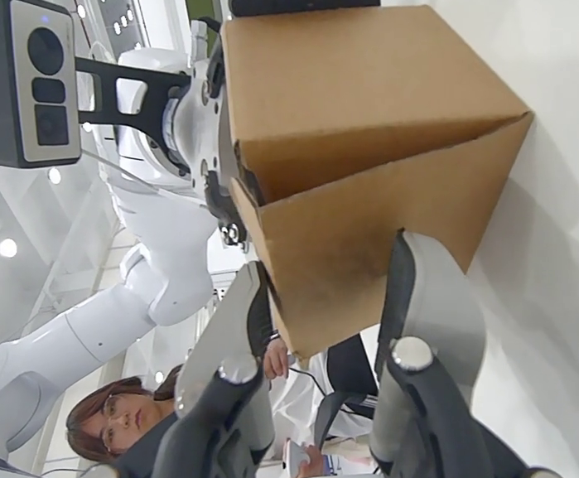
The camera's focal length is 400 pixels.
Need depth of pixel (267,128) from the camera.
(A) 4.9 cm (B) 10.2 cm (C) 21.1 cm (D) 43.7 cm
(B)
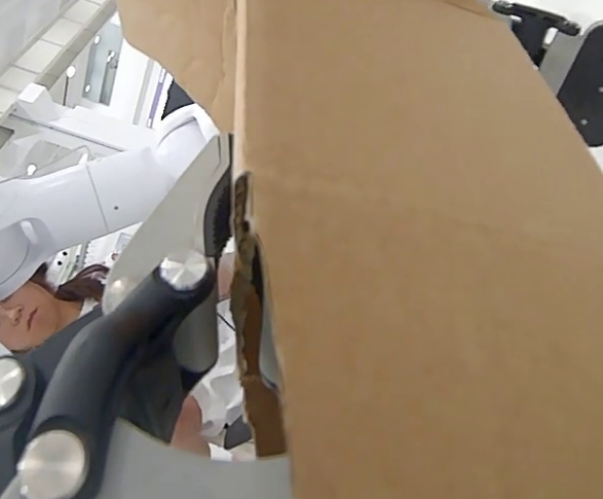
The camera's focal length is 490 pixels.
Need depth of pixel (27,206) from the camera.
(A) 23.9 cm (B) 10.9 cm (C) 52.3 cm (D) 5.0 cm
(C)
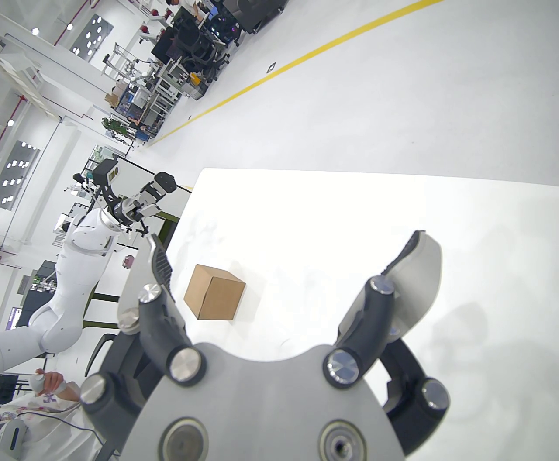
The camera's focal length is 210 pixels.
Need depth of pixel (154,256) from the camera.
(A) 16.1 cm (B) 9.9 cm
(B)
